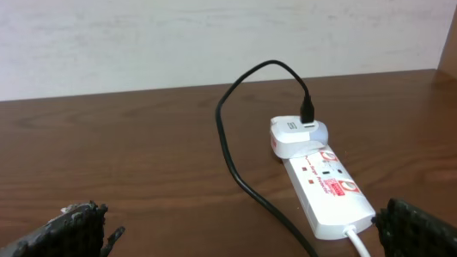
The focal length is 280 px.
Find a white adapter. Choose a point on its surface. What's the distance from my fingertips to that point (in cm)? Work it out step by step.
Where the fingertips would meet: pixel (235, 229), depth ≈ 9.5 cm
White adapter: pixel (299, 139), depth ≈ 34.3 cm
Forward = object depth − fingertip depth = 34.3 − 9.5 = 24.8 cm
Right of the fingertips ≈ 7.8 cm
Down from the fingertips ≈ -1.9 cm
Distance = √(forward² + right² + down²) = √(24.8² + 7.8² + (-1.9)²) = 26.1 cm
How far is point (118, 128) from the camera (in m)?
0.48
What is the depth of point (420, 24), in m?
0.61
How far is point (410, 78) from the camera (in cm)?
62.1
